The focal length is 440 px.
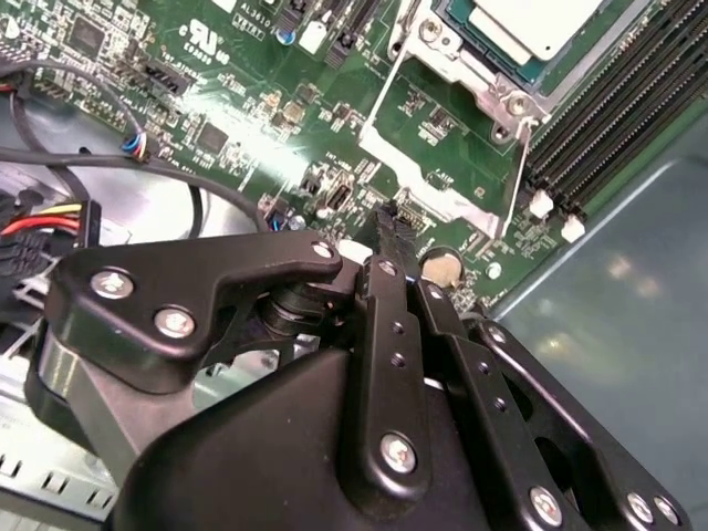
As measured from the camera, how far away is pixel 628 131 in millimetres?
183

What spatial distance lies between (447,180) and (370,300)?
113mm

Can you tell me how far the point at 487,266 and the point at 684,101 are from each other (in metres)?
0.105

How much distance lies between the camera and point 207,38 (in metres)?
0.169

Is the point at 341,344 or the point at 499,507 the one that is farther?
the point at 341,344

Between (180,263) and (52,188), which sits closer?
(180,263)

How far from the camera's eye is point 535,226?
0.688 ft

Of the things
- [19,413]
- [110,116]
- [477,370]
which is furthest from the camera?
[110,116]

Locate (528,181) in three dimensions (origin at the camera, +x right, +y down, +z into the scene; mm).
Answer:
(75, -35, 187)

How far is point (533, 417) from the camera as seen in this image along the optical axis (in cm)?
10.5

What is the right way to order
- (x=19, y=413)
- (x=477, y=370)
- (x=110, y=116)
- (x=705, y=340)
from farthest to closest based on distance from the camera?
(x=705, y=340)
(x=110, y=116)
(x=19, y=413)
(x=477, y=370)

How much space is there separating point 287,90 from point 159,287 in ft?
0.422

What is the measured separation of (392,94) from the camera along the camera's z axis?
18.0 centimetres

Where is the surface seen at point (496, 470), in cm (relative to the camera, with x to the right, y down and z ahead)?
(2.3, 3.4, 7.0)

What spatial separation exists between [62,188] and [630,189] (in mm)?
271

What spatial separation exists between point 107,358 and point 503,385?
7.6 cm

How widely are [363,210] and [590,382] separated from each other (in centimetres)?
15.1

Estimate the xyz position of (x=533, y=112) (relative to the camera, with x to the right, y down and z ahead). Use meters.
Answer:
(0.075, -0.062, 0.179)

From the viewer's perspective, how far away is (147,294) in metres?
0.072

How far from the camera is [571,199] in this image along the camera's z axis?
0.198 meters

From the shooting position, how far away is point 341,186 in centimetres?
18.7

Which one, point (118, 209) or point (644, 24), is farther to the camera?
point (118, 209)

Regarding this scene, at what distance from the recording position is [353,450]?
0.063m
